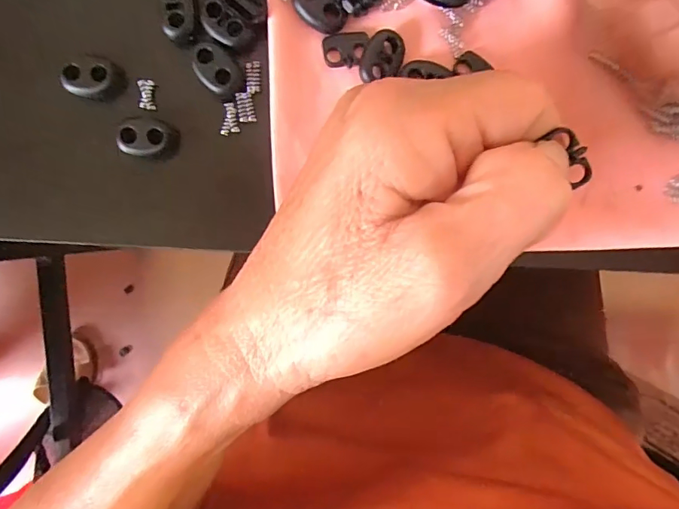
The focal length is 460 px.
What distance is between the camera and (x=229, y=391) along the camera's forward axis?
0.414 feet

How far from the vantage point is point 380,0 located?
0.172 metres

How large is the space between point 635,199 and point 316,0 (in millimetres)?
142

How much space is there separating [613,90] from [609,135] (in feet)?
0.053

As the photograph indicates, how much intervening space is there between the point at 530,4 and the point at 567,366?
0.277 meters

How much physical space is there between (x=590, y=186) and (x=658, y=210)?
0.028 meters

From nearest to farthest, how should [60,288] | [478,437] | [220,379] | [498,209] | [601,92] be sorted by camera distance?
1. [498,209]
2. [220,379]
3. [601,92]
4. [478,437]
5. [60,288]

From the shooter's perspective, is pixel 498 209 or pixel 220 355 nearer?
pixel 498 209

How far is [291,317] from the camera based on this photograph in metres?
0.118

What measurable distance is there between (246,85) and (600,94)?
5.24 inches

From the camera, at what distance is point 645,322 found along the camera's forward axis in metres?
1.040

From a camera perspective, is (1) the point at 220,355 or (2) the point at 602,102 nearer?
(1) the point at 220,355

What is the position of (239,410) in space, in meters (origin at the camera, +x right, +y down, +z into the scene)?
(-0.028, 0.044, 0.128)

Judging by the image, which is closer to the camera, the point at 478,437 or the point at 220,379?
the point at 220,379

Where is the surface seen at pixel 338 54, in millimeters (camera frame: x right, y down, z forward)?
(0, -76, 173)

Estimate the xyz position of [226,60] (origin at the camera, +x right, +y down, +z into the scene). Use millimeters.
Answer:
(-42, -73, 172)

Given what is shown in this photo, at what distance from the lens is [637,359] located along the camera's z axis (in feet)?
3.414

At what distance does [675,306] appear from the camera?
1008 mm

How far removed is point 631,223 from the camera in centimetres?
17.4

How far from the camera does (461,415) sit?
271 mm

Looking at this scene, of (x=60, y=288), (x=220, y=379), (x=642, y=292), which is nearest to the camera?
(x=220, y=379)

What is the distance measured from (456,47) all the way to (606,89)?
0.189 ft

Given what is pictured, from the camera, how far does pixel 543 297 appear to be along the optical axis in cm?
36.5
